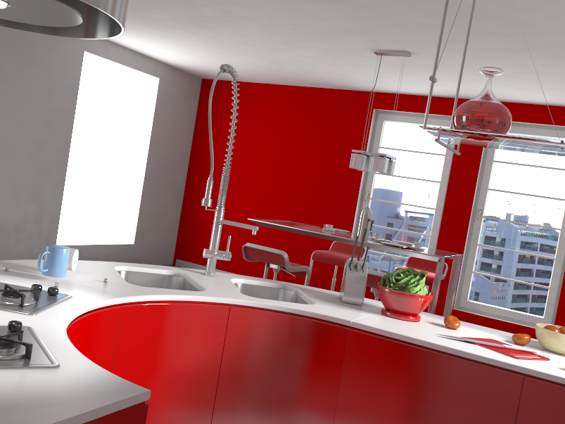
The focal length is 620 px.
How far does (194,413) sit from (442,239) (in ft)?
17.0

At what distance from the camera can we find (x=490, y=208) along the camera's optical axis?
6934 mm

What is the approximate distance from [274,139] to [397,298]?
569 cm

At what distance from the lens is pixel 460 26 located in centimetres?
433

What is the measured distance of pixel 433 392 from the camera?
2.17 m

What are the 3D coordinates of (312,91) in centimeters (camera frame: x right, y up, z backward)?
(37, 150, -778)

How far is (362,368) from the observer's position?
7.49 feet

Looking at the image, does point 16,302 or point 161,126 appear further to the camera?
point 161,126

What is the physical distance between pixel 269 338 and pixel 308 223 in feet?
17.7

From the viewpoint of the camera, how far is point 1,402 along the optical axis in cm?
106

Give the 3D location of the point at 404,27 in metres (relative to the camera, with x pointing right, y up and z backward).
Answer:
(0.88, 1.33, -4.57)

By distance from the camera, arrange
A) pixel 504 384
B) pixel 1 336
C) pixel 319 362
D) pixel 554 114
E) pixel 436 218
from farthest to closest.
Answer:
1. pixel 436 218
2. pixel 554 114
3. pixel 319 362
4. pixel 504 384
5. pixel 1 336

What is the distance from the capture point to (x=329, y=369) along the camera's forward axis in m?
2.33

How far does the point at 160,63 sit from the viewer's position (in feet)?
25.2

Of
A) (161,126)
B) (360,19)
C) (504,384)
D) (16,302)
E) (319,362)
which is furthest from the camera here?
(161,126)

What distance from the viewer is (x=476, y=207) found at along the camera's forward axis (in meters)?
7.00

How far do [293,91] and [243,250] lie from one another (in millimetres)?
3616

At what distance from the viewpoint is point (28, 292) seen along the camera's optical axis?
185 centimetres

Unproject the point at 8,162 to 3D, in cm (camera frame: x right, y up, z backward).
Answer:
(-265, 48, -591)

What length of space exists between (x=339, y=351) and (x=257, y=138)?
19.6 feet

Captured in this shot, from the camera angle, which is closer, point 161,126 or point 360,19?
point 360,19

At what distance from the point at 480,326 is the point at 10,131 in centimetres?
487

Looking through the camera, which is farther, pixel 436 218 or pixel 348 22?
pixel 436 218
